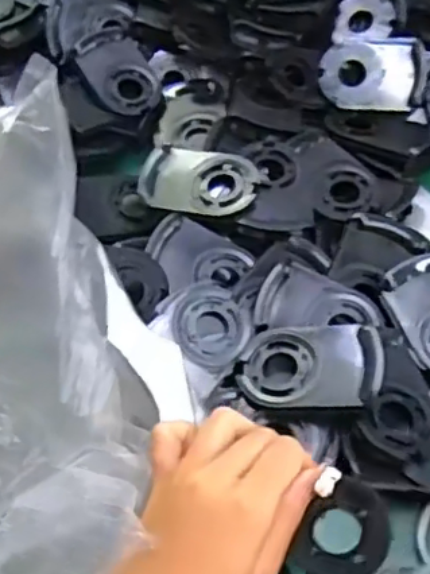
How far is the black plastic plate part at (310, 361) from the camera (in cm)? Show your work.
Opposite edges: (235, 376), (384, 373)
Physical size ~ 9.0 cm
Apparent size = sqrt((384 - 235)**2 + (376 - 373)**2) = 149 px
Focal length ~ 750 px
Distance from the camera = focal length * physical size / apparent size = 750 * 9.0 / 149 = 45.3 cm
